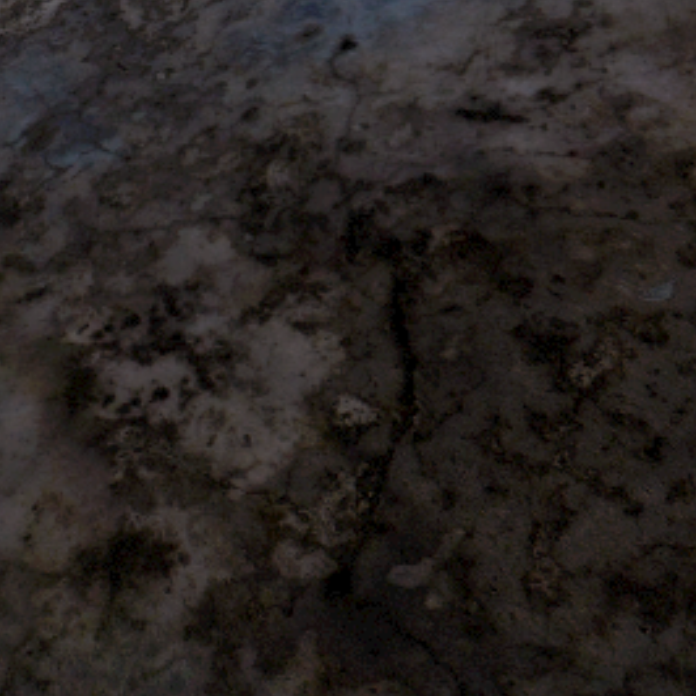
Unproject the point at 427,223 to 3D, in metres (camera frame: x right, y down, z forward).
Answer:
(0.20, -0.34, 2.49)

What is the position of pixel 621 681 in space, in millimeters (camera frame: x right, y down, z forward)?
(521, 661, 1716)

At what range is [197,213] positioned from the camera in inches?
102

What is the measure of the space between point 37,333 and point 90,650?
99cm

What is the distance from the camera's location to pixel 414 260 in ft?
7.92

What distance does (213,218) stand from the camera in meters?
2.58

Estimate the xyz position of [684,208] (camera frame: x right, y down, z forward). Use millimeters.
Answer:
(854, -356, 2452)

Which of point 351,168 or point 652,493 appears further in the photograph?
point 351,168

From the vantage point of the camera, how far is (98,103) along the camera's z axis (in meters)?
2.97

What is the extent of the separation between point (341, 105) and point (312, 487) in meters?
1.39

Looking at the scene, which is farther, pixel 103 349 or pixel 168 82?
pixel 168 82

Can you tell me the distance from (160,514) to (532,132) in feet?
5.20

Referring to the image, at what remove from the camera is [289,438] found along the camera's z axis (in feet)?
6.86

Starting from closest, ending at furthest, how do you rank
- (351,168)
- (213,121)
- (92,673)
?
(92,673)
(351,168)
(213,121)

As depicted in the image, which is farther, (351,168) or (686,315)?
(351,168)

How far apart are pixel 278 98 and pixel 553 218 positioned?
1.02 m

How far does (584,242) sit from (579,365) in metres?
0.40

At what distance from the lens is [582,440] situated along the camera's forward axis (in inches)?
80.5

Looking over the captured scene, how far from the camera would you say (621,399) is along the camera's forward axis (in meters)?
2.11

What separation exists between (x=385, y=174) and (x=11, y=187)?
1246 millimetres

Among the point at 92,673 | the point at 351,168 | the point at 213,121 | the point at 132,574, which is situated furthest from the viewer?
the point at 213,121

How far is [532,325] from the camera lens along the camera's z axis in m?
2.25

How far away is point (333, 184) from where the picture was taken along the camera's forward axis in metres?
2.62
